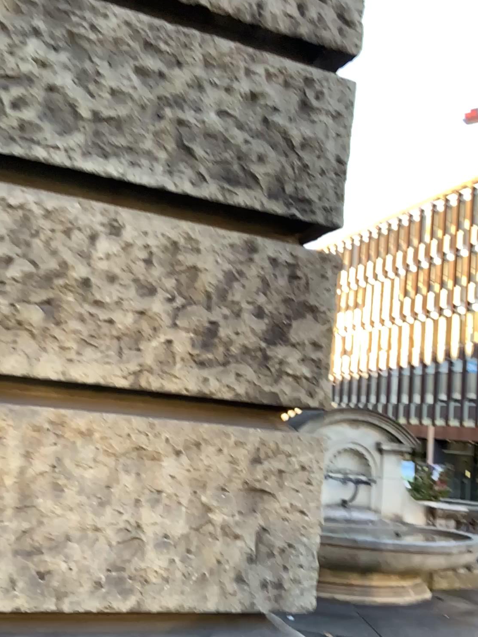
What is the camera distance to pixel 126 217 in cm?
170

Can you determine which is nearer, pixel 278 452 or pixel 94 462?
pixel 94 462

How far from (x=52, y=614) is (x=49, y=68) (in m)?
1.29

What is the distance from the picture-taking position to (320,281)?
6.14ft

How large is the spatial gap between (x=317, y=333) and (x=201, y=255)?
38 centimetres

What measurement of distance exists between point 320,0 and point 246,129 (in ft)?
1.55

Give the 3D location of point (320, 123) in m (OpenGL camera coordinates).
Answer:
(0.23, 0.55, -1.96)

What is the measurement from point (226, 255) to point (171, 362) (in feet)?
1.04

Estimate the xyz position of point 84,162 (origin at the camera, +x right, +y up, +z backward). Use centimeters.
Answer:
(-38, 38, -168)

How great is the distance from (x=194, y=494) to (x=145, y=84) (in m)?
1.04

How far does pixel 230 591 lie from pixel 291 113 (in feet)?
4.17

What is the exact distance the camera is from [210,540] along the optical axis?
1.68 metres

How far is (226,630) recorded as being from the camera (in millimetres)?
1689

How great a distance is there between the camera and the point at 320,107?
1.97 metres

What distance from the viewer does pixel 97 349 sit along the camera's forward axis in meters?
1.63

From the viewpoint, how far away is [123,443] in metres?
1.62

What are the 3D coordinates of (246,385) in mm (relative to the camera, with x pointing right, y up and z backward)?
(19, -169, -1753)

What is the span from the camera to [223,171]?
1810 millimetres

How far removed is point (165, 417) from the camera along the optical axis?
1686 millimetres

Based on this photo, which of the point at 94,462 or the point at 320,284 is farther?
the point at 320,284
